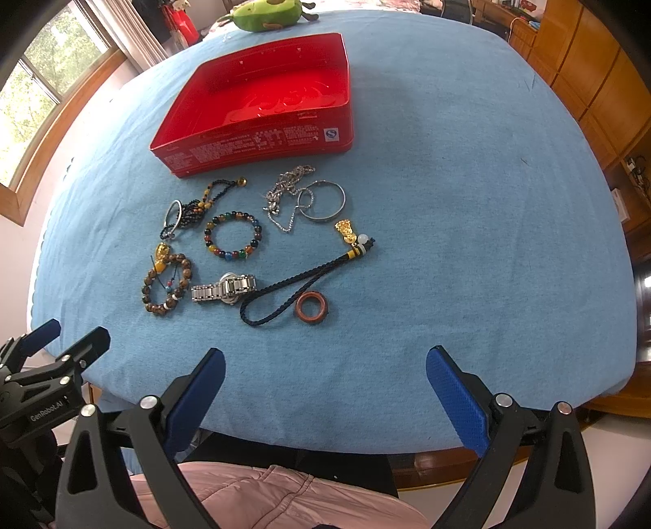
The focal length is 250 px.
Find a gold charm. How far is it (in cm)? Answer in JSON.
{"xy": [342, 226], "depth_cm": 23.5}
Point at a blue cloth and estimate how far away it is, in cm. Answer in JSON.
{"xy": [498, 258], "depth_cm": 21.3}
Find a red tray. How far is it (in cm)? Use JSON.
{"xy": [272, 100], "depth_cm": 29.9}
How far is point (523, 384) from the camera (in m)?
0.178
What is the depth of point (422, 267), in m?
0.221
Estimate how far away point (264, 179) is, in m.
0.263
